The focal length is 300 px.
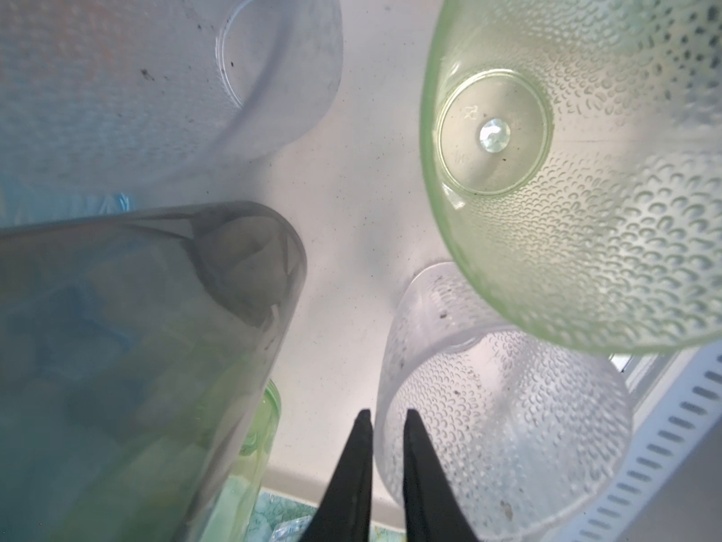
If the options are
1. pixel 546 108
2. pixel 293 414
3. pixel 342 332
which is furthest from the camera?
pixel 293 414

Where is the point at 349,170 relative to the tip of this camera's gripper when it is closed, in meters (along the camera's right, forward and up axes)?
(-0.012, 0.045, 0.089)

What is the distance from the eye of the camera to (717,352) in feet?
0.504

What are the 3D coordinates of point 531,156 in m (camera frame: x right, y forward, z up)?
(0.078, 0.129, 0.048)

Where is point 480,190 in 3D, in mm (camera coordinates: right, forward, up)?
(57, 137, 35)

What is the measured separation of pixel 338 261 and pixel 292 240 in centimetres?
2.5

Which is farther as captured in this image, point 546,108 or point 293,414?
point 293,414

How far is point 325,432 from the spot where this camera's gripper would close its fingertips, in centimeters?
11.6

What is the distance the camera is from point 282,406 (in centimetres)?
19.4

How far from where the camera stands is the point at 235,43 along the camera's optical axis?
0.128 m

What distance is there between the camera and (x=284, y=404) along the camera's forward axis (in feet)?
0.636

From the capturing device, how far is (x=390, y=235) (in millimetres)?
150

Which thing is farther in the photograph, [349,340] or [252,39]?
[349,340]

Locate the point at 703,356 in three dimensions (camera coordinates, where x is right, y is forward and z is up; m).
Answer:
(0.190, 0.155, -0.045)

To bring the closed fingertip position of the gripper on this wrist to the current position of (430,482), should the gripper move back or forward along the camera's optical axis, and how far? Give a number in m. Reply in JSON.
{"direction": "back", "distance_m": 0.029}

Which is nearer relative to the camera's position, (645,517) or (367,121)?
(367,121)

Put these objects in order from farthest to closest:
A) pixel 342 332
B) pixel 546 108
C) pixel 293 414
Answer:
pixel 293 414, pixel 342 332, pixel 546 108

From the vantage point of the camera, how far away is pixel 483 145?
0.131 m

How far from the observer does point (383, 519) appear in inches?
8.27

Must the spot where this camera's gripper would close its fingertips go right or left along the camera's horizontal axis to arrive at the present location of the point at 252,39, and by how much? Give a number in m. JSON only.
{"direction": "left", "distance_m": 0.053}

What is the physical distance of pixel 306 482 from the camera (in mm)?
209

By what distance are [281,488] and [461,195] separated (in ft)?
0.655

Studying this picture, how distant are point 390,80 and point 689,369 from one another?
0.218 metres

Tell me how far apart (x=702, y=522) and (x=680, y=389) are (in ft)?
0.365

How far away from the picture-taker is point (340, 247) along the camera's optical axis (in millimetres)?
155

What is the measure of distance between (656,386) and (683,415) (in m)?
0.029

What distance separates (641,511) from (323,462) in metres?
0.214
